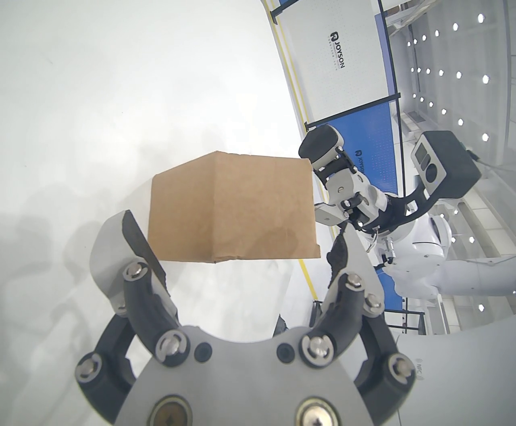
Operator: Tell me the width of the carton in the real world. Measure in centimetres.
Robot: 7.7
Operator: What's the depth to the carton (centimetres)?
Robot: 13.7
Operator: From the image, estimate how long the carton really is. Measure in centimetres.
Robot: 14.5
